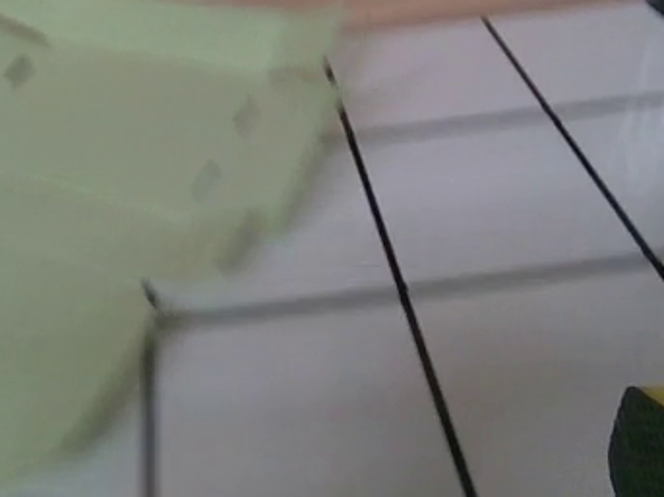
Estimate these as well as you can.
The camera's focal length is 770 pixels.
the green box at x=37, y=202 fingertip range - 28.6 centimeters
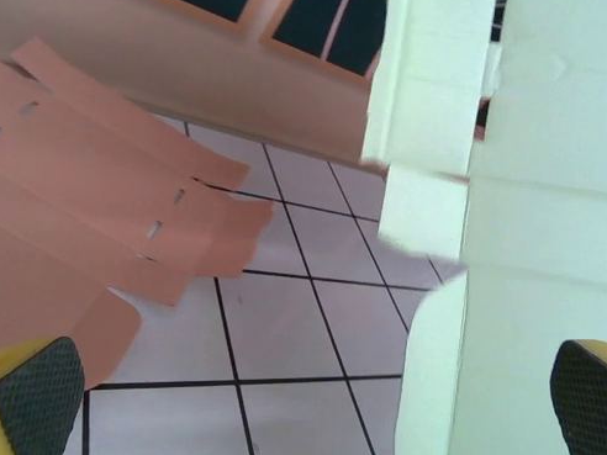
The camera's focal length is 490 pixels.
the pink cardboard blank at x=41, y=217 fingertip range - 32.3 centimeters
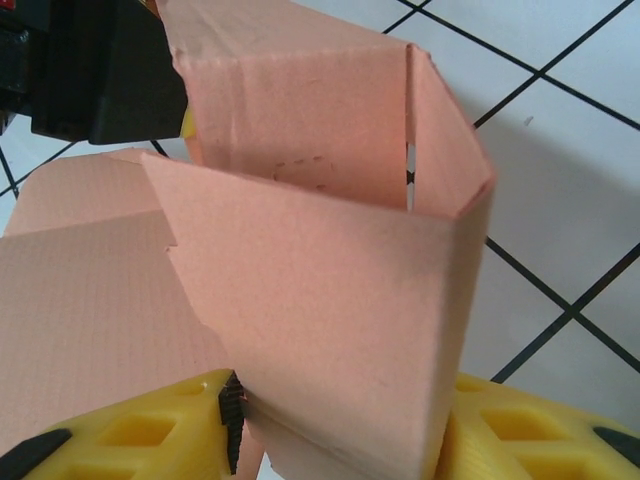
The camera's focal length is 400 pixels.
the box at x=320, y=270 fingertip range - 4.8 centimeters
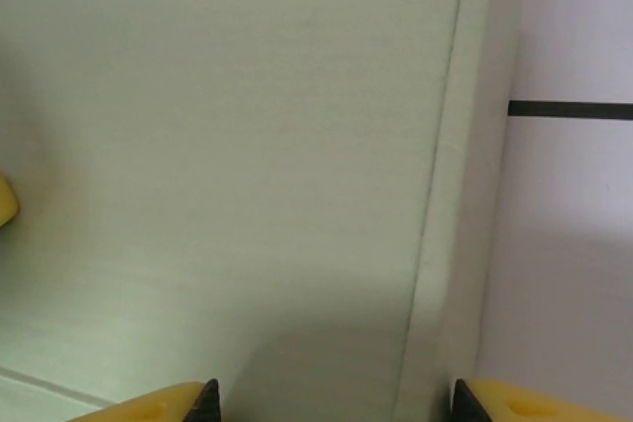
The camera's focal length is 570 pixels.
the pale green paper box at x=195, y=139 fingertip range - 5.8 centimeters
